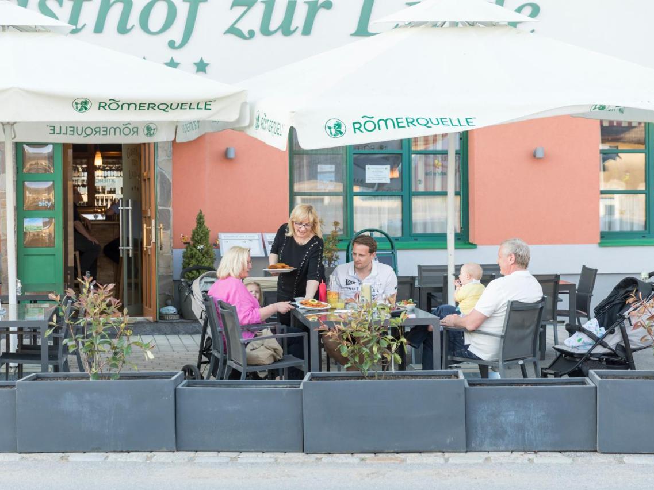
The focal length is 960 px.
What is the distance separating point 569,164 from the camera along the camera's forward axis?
1131cm

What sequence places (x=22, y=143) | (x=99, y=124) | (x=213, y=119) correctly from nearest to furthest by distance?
1. (x=213, y=119)
2. (x=99, y=124)
3. (x=22, y=143)

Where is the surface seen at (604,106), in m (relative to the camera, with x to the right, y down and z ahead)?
(1.73, -0.87, 6.02)

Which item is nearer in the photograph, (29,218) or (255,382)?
(255,382)

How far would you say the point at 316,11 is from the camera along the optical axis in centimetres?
1102

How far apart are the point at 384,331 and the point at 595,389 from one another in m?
1.19

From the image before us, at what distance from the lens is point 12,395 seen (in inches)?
204

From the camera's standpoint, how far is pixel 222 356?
649 cm

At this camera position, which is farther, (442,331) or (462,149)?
(462,149)

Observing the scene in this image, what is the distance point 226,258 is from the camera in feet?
21.8

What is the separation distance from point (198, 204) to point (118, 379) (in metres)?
5.60

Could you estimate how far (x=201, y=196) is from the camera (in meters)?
10.7

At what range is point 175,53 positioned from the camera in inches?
427

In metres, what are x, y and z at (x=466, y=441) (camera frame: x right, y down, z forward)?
(0.76, 1.08, 5.25)

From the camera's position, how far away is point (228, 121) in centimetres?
683

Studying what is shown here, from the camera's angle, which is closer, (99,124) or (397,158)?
(99,124)

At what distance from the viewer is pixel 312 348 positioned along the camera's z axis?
6163 mm

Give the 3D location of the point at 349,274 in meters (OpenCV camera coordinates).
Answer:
(0.17, 0.23, 7.27)

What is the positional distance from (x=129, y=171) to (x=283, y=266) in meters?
4.69

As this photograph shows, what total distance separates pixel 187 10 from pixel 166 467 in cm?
697

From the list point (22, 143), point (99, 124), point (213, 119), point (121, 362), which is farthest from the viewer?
point (22, 143)

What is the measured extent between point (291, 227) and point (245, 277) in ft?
3.10

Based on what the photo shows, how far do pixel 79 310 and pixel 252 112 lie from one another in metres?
2.27
